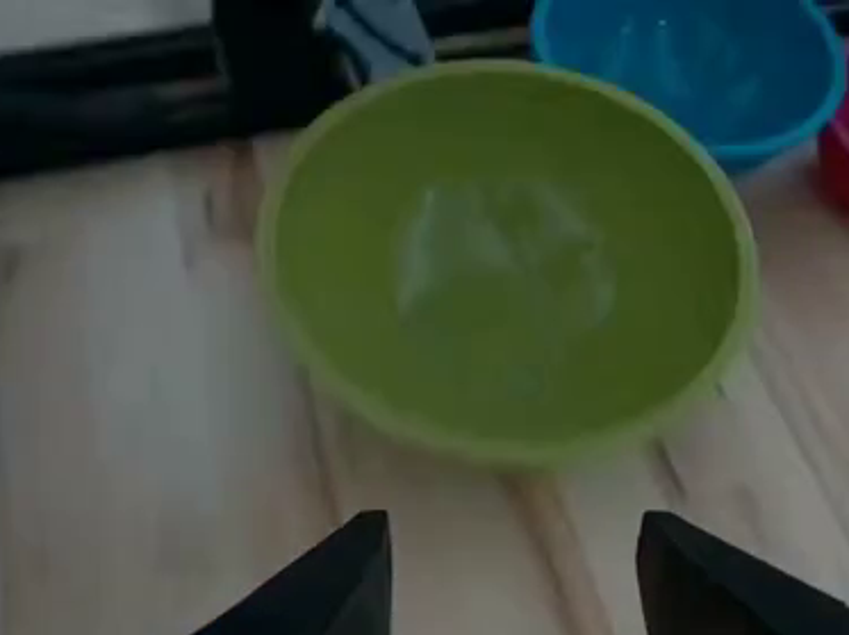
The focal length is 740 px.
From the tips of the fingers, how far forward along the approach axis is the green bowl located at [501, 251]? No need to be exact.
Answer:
I'd say 251mm.
